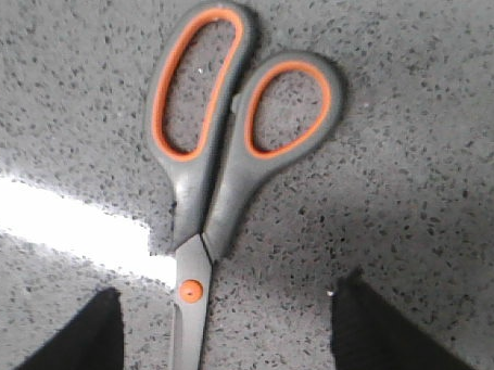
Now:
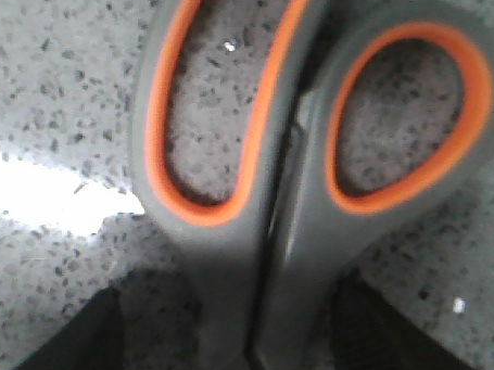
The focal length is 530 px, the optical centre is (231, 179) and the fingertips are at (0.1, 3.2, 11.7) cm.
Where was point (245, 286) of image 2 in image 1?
[200, 196]
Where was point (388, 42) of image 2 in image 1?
[279, 71]
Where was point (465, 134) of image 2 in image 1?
[319, 120]
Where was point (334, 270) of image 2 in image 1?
[249, 190]
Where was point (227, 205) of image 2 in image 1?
[193, 152]
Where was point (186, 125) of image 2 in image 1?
[175, 111]
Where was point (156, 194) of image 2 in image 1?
[156, 143]
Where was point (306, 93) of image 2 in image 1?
[236, 95]
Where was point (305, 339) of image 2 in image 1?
[231, 227]
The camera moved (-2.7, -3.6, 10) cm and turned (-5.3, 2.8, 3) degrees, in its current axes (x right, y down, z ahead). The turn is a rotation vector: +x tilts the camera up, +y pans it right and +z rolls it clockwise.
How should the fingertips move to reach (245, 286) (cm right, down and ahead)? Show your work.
Match in image 1: (200, 196)
Lens distortion: small
Without the rotation = (200, 196) rotated by (5.3, -2.8, -3) degrees = (174, 149)
Parallax in y = 149 - 286 = -137 px
Pixels from centre = 149 - 179 = -30 px
Depth = (focal length · move down - pixels from centre · move ahead) / parallax = (530 · (-3.6) - (-30) · 10) / (-137) = (-1908 - (-300)) / (-137) = -1608 / (-137) = 11.7 cm
Right of the camera = (x - centre x) · depth / focal length = (245 - 231) · 11.7 / 530 = 0.3 cm
Down from the camera = (y - centre y) · depth / focal length = (286 - 179) · 11.7 / 530 = 2.4 cm
From the fingertips = (right, down, depth) - fingertips = (0.3, 2.4, 11.7) - (0.1, 3.2, 11.7) = (0.2, -0.8, 0.0) cm
Between the fingers? yes
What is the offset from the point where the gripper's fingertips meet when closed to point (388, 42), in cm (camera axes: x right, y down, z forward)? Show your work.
Match in image 1: (279, 71)
Lens distortion: small
Without the rotation = (279, 71) rotated by (5.3, -2.8, -3) degrees = (247, 17)
Parallax in x = 247 - 388 = -141 px
Pixels from centre = 247 - 231 = 16 px
Depth = (focal length · move right - pixels from centre · move ahead) / parallax = (530 · (-2.7) - 16 · 10) / (-141) = (-1431 - 160) / (-141) = -1591 / (-141) = 11.3 cm
Right of the camera = (x - centre x) · depth / focal length = (388 - 231) · 11.3 / 530 = 3.3 cm
Down from the camera = (y - centre y) · depth / focal length = (42 - 179) · 11.3 / 530 = -2.9 cm
From the fingertips = (right, down, depth) - fingertips = (3.3, -2.9, 11.3) - (0.1, 3.2, 11.7) = (3.2, -6.1, -0.4) cm
Between the fingers? no
